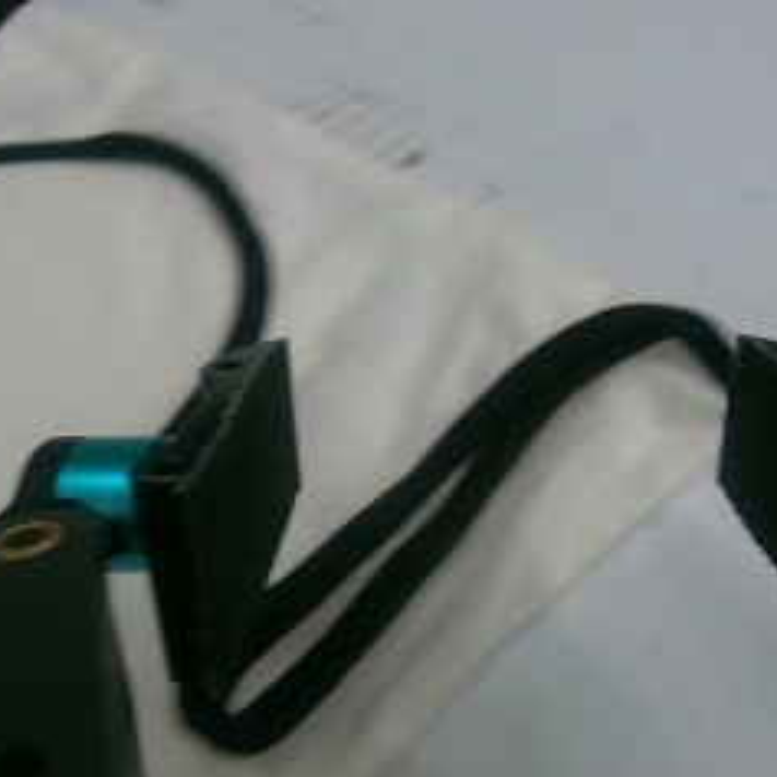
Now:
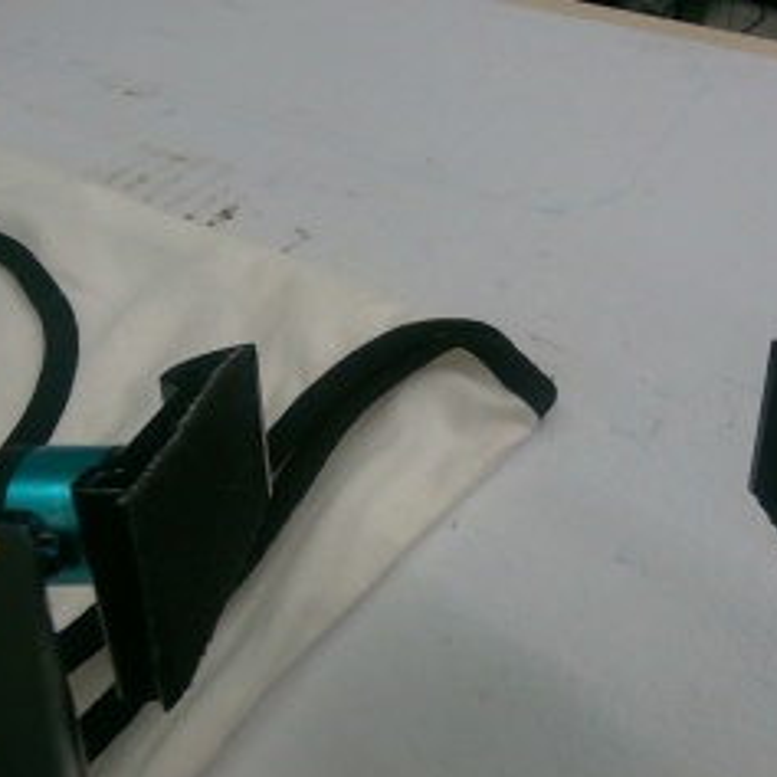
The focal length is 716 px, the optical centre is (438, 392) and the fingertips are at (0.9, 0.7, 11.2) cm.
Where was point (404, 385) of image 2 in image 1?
[616, 370]
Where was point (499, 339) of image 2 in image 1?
[714, 334]
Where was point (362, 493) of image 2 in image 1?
[571, 478]
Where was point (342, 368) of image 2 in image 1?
[557, 343]
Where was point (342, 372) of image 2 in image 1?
[557, 347]
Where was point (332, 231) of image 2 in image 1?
[523, 190]
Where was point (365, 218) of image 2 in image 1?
[560, 181]
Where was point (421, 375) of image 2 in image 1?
[632, 362]
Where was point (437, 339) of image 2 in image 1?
[654, 326]
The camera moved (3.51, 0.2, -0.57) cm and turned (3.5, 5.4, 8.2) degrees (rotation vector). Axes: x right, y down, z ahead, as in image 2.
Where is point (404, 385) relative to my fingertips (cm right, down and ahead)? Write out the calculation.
Same point in image 1: (616, 370)
Lens distortion: small
Corrected for the turn = (616, 370) rotated by (-3.5, -5.4, -8.2) degrees = (544, 394)
Disparity in x = 544 - 404 = 140 px
Pixels from centre = 544 - 438 = 106 px
Depth = (focal length * move right - pixels from centre * move ahead) / disparity = (716 * 3.51 - 106 * (-0.57)) / 140 = (2513.16 - (-60.42)) / 140 = 2573.58 / 140 = 18.4 cm
Right of the camera = (x - centre x) * depth / focal length = (404 - 438) * 18.4 / 716 = -0.9 cm
Down from the camera = (y - centre y) * depth / focal length = (385 - 392) * 18.4 / 716 = -0.2 cm
Offset = (right, down, depth) - fingertips = (-0.9, -0.2, 18.4) - (0.9, 0.7, 11.2) = (-1.8, -0.9, 7.2) cm
Is that point where the fingertips would close? no
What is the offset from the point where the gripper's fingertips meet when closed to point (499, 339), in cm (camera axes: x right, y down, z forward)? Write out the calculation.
Same point in image 1: (714, 334)
Lens distortion: small
Corrected for the turn = (714, 334) rotated by (-3.5, -5.4, -8.2) degrees = (631, 346)
Disparity in x = 631 - 499 = 132 px
Pixels from centre = 631 - 438 = 193 px
Depth = (focal length * move right - pixels from centre * move ahead) / disparity = (716 * 3.51 - 193 * (-0.57)) / 132 = (2513.16 - (-110.01)) / 132 = 2623.17 / 132 = 19.9 cm
Right of the camera = (x - centre x) * depth / focal length = (499 - 438) * 19.9 / 716 = 1.7 cm
Down from the camera = (y - centre y) * depth / focal length = (339 - 392) * 19.9 / 716 = -1.5 cm
Offset = (right, down, depth) - fingertips = (1.7, -1.5, 19.9) - (0.9, 0.7, 11.2) = (0.8, -2.2, 8.7) cm
Is that point where the fingertips would close? no
